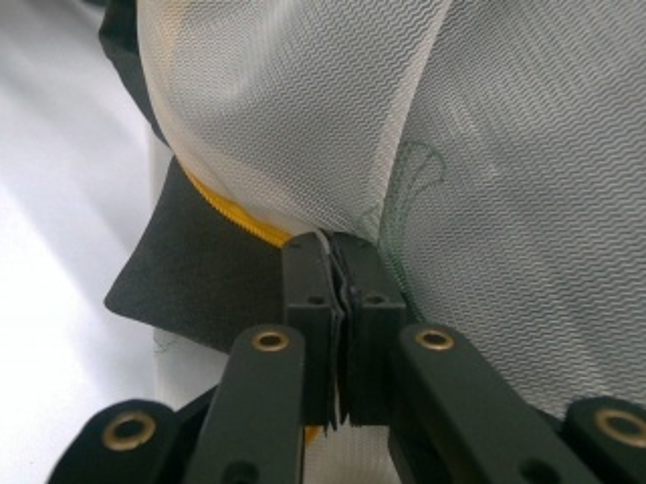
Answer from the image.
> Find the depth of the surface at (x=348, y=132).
4.7 inches
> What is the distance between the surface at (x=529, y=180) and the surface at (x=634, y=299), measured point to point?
1.1 inches
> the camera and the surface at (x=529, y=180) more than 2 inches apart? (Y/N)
Y
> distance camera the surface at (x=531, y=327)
3.6 inches
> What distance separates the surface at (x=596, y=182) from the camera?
3.3 inches
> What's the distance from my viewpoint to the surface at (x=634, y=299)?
3.3 inches
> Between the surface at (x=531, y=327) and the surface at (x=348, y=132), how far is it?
2.6 inches
